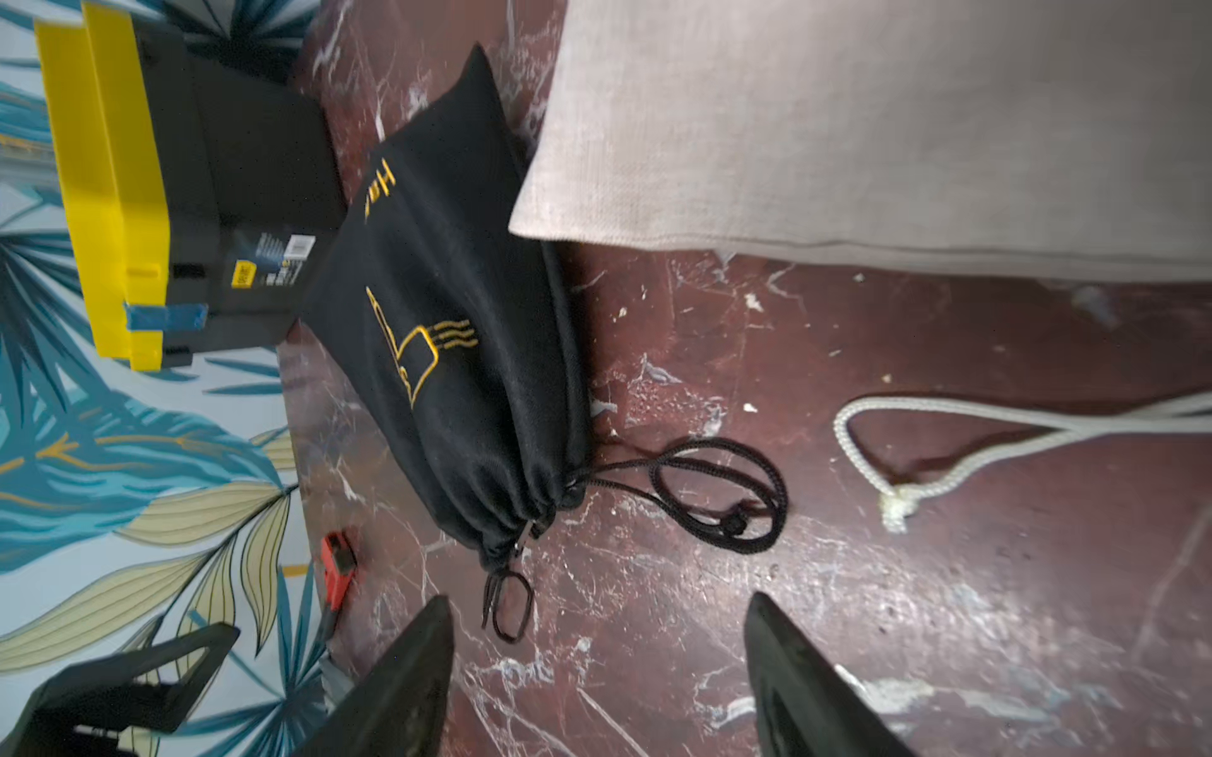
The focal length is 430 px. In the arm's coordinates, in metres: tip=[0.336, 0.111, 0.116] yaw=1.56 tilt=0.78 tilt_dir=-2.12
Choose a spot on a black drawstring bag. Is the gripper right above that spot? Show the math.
Black drawstring bag: pixel (435, 308)
Going straight down, the gripper lands at: (766, 484)
Offset right in the picture ≈ -0.141 m
Offset up in the picture ≈ 0.068 m
Picture right, in the arm's axes = (cos(yaw), sin(yaw)) = (cos(1.56), sin(1.56)) = (0.011, 1.000)
Picture up, in the arm's axes = (-sin(yaw), cos(yaw)) = (-1.000, 0.011)
Move = offset right * picture right + offset up * picture up = -0.141 * (0.011, 1.000) + 0.068 * (-1.000, 0.011) = (-0.070, -0.140) m
Goal = tip + move = (0.336, 0.111) + (-0.070, -0.140) = (0.266, -0.029) m
Distance to move = sqrt((-0.070)^2 + (-0.140)^2) = 0.157 m
Lined up (within 0.02 m)? 0.157 >= 0.02, so no
